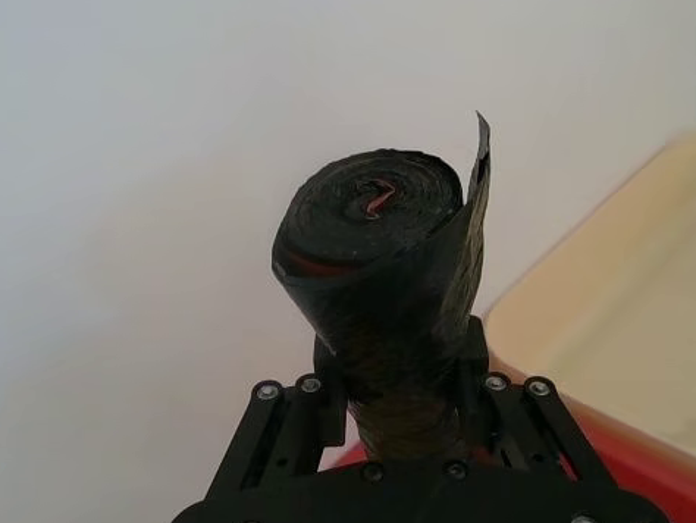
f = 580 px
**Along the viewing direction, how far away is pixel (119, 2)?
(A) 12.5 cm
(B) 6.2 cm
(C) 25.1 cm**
(C)

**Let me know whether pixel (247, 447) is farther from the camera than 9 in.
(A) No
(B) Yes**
(A)

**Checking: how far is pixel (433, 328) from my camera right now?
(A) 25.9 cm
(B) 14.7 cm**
(B)

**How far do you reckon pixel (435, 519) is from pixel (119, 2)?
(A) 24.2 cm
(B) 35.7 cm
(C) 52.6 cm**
(A)

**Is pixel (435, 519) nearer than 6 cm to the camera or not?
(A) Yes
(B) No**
(B)

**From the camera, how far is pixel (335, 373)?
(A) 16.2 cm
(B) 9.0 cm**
(A)

